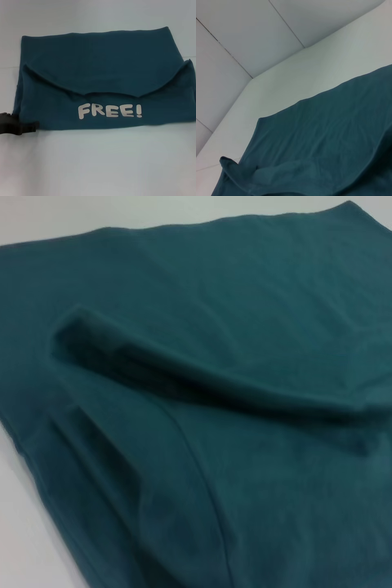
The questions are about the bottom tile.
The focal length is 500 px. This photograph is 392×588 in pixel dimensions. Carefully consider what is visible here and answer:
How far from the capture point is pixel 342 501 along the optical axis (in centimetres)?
24.7

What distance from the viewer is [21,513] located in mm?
233

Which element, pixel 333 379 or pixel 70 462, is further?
pixel 333 379

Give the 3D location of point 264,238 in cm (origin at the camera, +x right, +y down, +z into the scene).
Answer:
(7.2, -16.2, 53.3)

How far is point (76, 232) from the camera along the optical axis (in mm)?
473

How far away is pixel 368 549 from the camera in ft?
0.753

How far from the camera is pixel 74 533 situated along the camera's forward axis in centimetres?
22.8

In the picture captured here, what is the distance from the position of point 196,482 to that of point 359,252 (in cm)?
41.0

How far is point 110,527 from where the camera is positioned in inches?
9.00

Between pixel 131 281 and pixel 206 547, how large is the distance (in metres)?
0.271

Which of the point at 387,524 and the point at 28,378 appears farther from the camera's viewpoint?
the point at 28,378

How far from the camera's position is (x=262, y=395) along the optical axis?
0.954ft

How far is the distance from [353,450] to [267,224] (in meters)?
0.358

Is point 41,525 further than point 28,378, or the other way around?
point 28,378

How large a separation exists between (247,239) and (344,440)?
0.301m

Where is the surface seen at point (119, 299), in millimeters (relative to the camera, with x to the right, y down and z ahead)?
(-60, -73, 392)

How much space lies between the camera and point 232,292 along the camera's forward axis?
43.1 cm

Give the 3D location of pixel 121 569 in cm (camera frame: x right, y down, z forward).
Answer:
(-3.2, 7.7, 21.5)

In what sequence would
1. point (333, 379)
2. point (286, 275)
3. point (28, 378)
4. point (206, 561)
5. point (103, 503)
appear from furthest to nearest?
point (286, 275) > point (333, 379) > point (28, 378) > point (103, 503) > point (206, 561)

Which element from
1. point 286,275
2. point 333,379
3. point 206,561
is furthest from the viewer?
point 286,275

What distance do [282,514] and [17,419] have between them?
0.152m

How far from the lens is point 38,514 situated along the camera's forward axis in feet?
0.766

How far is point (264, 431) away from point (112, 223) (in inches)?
12.70
